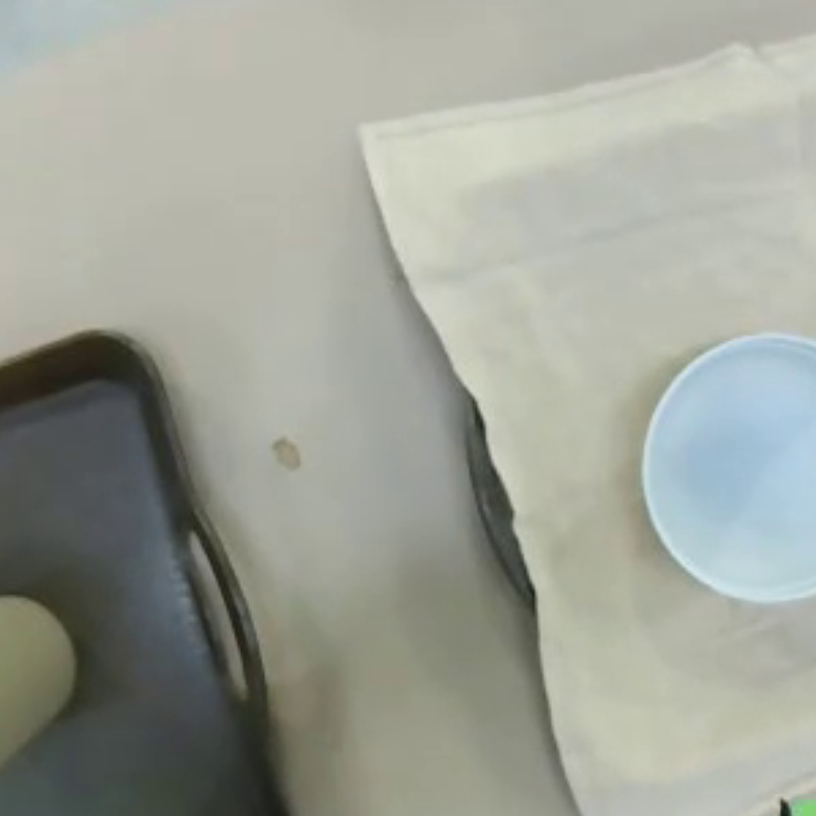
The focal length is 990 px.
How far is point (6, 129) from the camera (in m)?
0.43
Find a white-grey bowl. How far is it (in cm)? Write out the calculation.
Location: (770, 468)
Endpoints: (770, 334), (770, 604)
Apparent size = 604 - 334 = 270 px
Physical size ≈ 12.5 cm
Depth = focal length · physical size / apparent size = 990 · 12.5 / 270 = 45.8 cm
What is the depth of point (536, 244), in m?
0.46
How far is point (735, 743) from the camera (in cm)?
46.8
